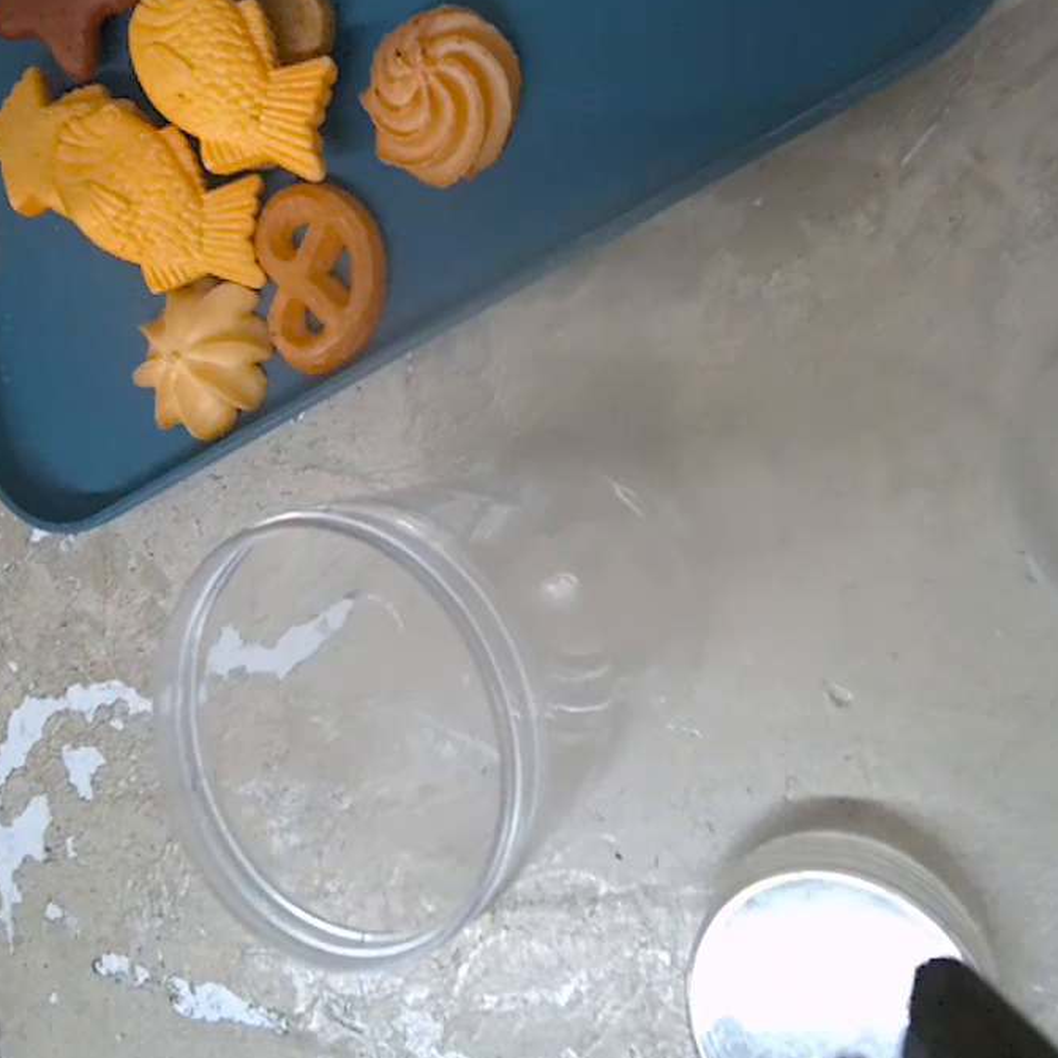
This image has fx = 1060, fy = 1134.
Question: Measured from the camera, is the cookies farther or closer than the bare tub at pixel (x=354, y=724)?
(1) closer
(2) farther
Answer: 2

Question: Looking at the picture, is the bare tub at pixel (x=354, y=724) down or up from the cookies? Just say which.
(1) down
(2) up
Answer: 1

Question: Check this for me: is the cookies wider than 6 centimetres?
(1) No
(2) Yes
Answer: 1

